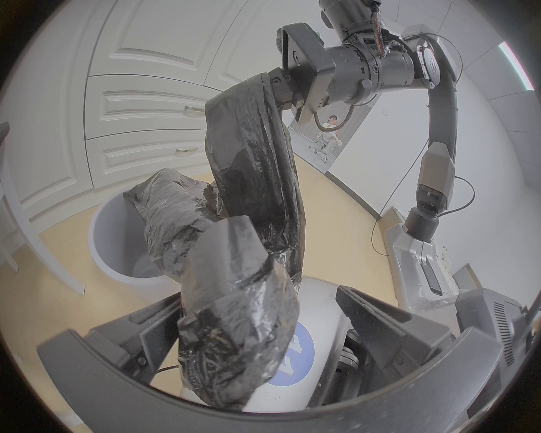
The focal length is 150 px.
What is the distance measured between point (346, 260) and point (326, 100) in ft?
3.19

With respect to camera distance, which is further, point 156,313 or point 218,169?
point 218,169

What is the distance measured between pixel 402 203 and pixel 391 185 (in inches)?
11.71

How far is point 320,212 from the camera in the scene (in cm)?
116.7

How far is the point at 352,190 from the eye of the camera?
6.459 feet

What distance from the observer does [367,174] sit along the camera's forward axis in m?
1.79

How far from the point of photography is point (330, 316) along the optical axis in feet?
0.74

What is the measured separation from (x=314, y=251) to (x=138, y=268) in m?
0.79

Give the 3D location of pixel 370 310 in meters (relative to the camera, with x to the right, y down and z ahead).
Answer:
(0.051, 0.047, 0.057)

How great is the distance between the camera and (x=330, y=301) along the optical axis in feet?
0.84

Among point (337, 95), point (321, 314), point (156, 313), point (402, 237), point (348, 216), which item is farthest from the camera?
point (348, 216)

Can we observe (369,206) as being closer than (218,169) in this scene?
No

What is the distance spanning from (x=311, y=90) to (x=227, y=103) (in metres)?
0.07

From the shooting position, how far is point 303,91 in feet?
0.31

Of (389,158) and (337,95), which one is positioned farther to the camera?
(389,158)

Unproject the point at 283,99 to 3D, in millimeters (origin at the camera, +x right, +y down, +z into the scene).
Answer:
(12, -103, 107)

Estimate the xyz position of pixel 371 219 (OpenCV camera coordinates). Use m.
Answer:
(1.371, 0.027, 1.733)

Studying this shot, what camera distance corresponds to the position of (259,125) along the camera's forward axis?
0.11 meters

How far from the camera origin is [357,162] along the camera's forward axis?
1814mm

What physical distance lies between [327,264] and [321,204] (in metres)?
0.68

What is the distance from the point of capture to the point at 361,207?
1.87 metres

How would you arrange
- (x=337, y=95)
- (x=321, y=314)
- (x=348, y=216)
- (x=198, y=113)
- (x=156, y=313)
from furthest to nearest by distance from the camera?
(x=348, y=216), (x=198, y=113), (x=321, y=314), (x=337, y=95), (x=156, y=313)
